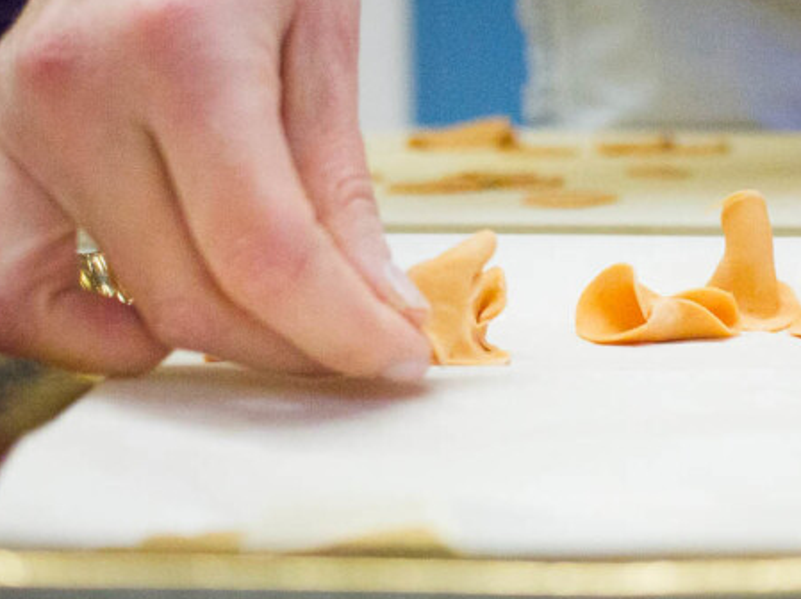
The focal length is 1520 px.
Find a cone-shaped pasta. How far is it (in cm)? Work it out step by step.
Pixel: (650, 312)
Edges: (575, 307), (735, 318)
Apparent size = sqrt((735 - 575)^2 + (318 - 307)^2) = 160 px
Actual size: about 3.7 cm
Depth = focal length * actual size / apparent size = 1520 * 3.7 / 160 = 35.1 cm
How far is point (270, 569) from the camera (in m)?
0.230
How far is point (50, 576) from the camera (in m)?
0.231
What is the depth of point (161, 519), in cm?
23.7
